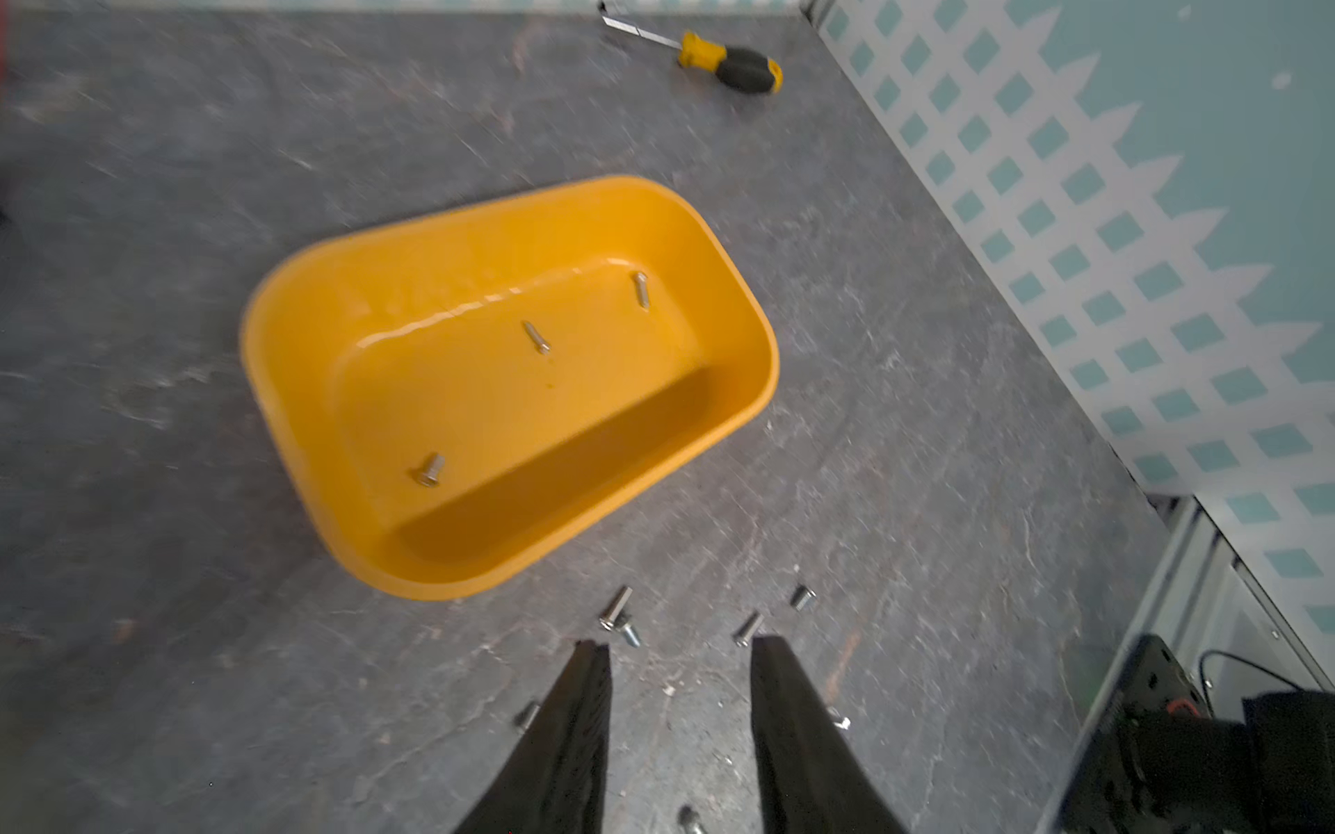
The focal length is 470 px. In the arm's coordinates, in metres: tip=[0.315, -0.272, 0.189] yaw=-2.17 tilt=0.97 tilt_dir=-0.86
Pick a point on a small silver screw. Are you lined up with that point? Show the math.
Small silver screw: pixel (609, 615)
Going straight down, the gripper lands at: (555, 654)
Error right in the picture ≈ 0.027 m
Error up in the picture ≈ 0.017 m
Picture right, in the arm's axes = (cos(yaw), sin(yaw)) = (cos(-2.17), sin(-2.17)) = (-0.564, -0.826)
Picture up, in the arm's axes = (-sin(yaw), cos(yaw)) = (0.826, -0.564)
Move = error right * picture right + error up * picture up = 0.027 * (-0.564, -0.826) + 0.017 * (0.826, -0.564) = (-0.001, -0.032) m
Goal = tip + move = (0.315, -0.272) + (-0.001, -0.032) = (0.314, -0.304) m
Length of the move = sqrt((-0.001)^2 + (-0.032)^2) = 0.032 m
Lined up (within 0.02 m)? 0.032 >= 0.02, so no
